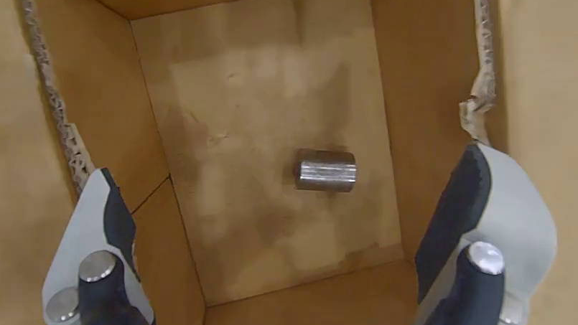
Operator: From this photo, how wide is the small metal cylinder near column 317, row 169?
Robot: 3.7 centimetres.
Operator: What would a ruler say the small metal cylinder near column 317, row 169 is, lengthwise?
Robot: 5.7 centimetres.
